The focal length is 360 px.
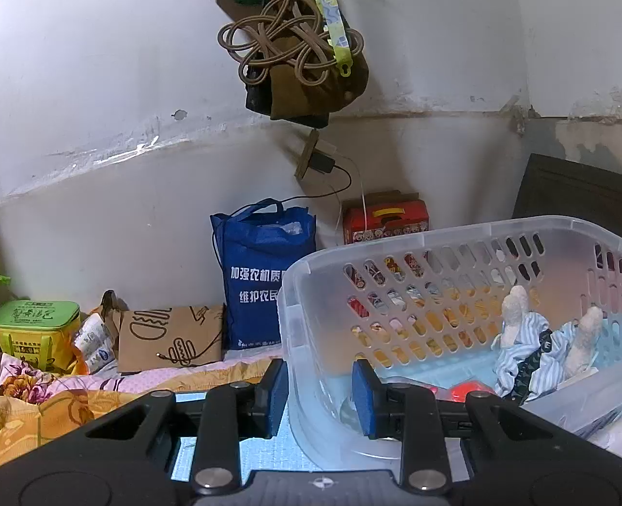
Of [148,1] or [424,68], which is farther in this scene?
[424,68]

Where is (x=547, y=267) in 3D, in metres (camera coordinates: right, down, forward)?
(0.214, 0.008, 0.278)

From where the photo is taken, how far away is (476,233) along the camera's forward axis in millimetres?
270

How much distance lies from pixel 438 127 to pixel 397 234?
1.212 ft

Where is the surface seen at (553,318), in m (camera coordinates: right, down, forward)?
(0.227, 0.056, 0.280)

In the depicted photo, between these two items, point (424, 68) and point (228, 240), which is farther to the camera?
point (424, 68)

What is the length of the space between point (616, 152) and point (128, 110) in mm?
1385

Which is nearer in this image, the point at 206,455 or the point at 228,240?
the point at 206,455

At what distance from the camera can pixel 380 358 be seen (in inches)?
11.02

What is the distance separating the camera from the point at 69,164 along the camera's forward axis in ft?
2.588

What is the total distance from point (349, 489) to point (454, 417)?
41 millimetres

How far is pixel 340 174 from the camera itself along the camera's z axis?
0.993m

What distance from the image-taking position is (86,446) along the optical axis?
6.1cm

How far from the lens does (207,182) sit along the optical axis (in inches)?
35.84

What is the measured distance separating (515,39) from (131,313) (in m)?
1.576

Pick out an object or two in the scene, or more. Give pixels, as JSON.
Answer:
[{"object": "striped cloth doll", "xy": [543, 352]}]

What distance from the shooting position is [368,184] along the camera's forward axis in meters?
1.039

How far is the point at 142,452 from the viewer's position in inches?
2.42
